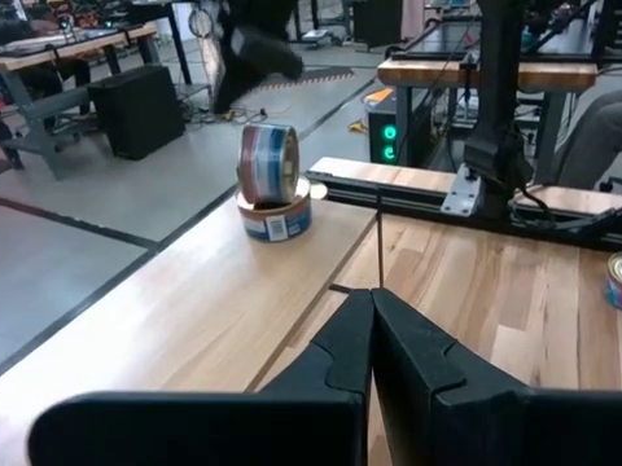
Any idea how far the spot at pixel 136,346 is from the spot at pixel 604,40? [m]
1.89 metres
Now determine: the spot at pixel 459,414 or the spot at pixel 542,77, which is farther from the camera?
the spot at pixel 542,77
In three-dimensional space, how far apart are the spot at pixel 551,272 and the spot at pixel 380,158? [m]
1.90 metres
Which one is deeper in the image, the spot at pixel 551,272 or the spot at pixel 604,40?
the spot at pixel 604,40
Tell me the distance between the camera and the spot at pixel 136,346. [m]
0.36 metres
Which object, the spot at pixel 465,51 or the spot at pixel 380,158, has more distance to the camera?
the spot at pixel 380,158
What's the length of the vector from the spot at pixel 459,414 to the spot at pixel 542,77? [m]
1.59 metres
